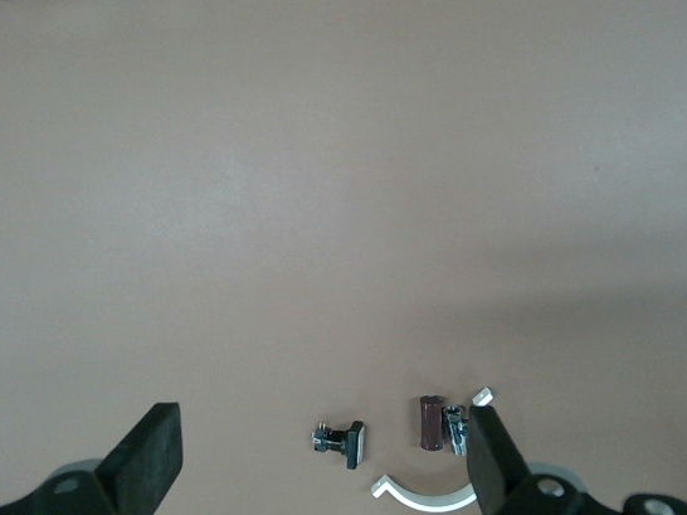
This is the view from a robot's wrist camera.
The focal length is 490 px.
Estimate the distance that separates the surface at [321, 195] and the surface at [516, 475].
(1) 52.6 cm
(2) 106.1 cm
(1)
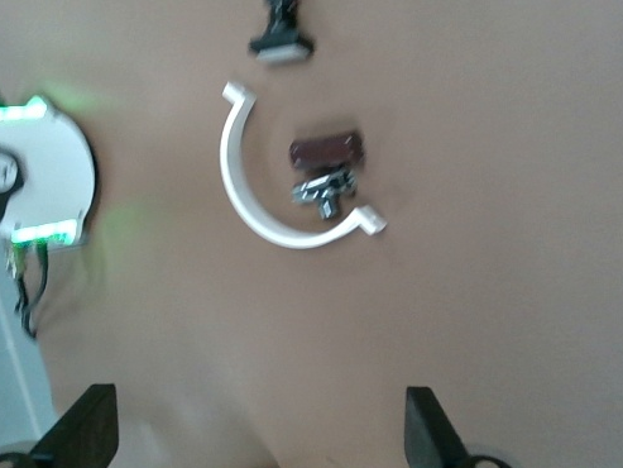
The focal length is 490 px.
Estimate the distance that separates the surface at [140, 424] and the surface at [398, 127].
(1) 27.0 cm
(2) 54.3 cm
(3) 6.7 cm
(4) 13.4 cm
(2)
